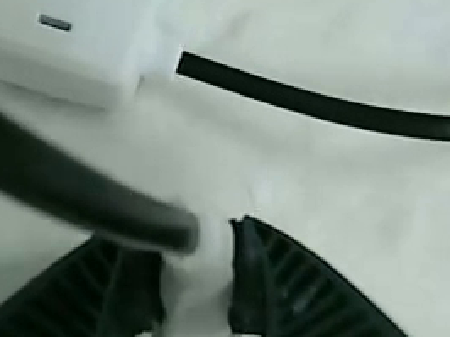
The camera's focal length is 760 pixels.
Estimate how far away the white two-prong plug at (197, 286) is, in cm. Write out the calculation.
Real span: about 1.1 cm
Endpoints: (161, 286), (232, 286)
Apparent span = 232 - 161 = 71 px
Depth = focal length * real span / apparent span = 760 * 1.1 / 71 = 11.8 cm
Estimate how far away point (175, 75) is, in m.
0.161
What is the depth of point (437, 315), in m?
0.154
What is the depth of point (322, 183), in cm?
15.9
